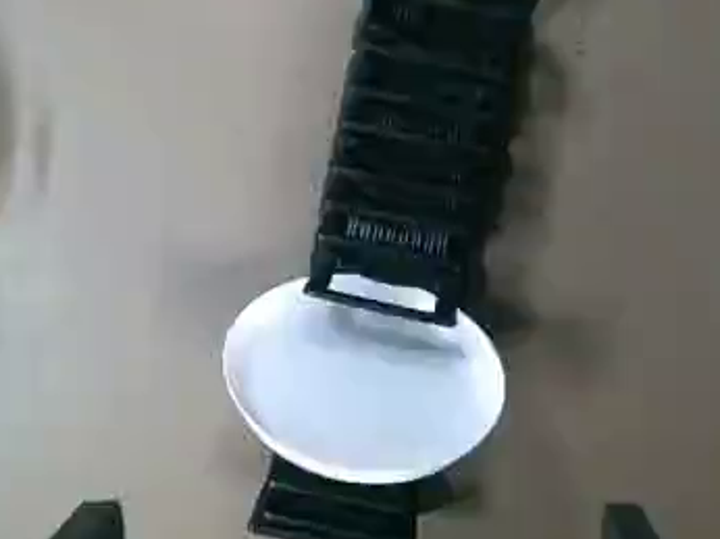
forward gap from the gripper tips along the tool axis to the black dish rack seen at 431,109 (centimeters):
42.6
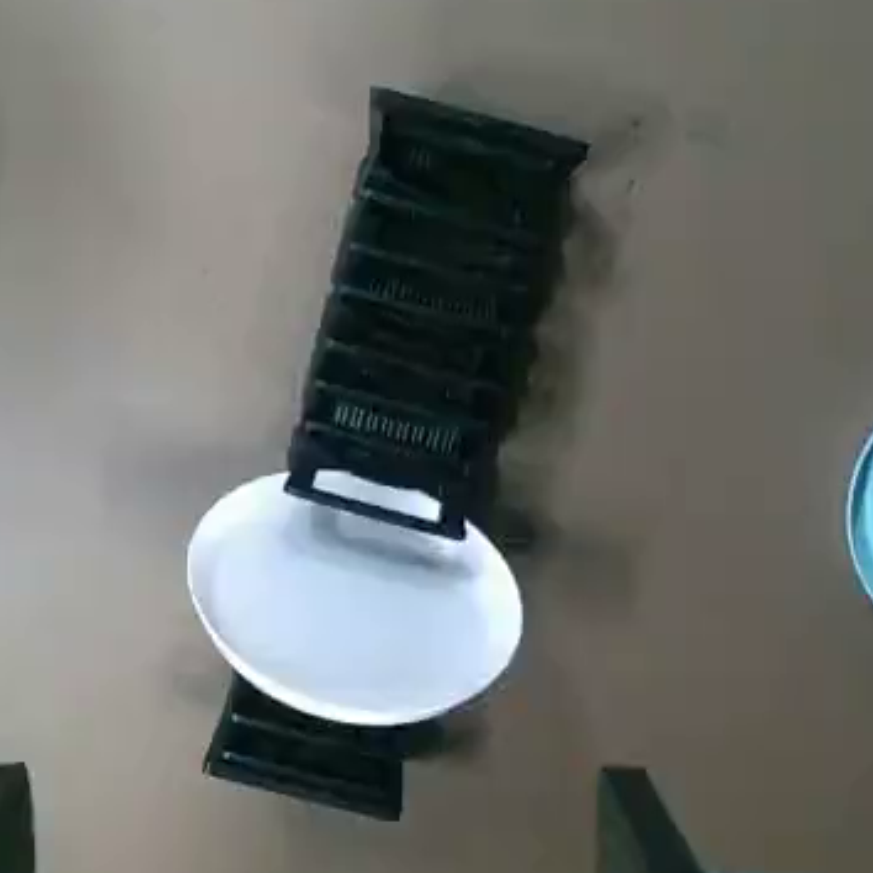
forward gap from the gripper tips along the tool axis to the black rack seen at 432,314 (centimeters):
41.1
